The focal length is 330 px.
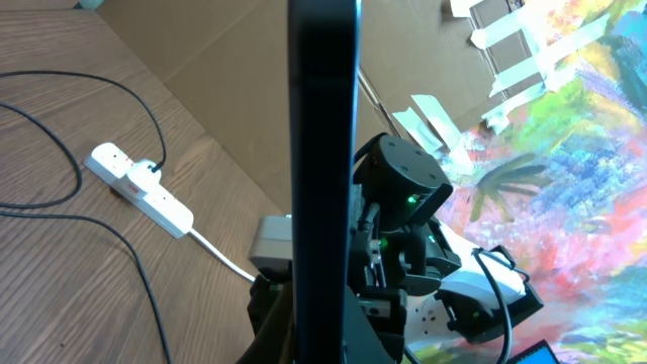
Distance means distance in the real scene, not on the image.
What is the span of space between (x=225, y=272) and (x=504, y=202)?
0.90m

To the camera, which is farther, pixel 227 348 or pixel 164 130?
pixel 164 130

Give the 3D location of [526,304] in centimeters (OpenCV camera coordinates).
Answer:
(25.6, 15.5, 41.4)

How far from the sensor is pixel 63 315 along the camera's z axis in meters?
0.39

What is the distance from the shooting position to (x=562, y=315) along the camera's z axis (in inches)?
52.54

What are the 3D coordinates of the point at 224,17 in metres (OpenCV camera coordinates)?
(-0.242, -0.400, 0.793)

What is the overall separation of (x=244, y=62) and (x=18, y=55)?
439 mm

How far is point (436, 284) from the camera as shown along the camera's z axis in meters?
0.29

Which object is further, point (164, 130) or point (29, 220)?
point (164, 130)

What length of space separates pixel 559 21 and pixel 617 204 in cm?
64.7

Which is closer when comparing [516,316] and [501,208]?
[516,316]

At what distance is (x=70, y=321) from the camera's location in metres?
0.39

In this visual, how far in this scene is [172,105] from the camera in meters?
0.84

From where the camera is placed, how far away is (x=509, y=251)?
116.8cm

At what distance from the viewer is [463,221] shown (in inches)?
43.82

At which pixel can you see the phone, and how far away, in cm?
(324,152), 5.2 cm

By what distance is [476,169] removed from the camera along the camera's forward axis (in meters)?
1.02

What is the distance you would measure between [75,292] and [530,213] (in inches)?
48.01
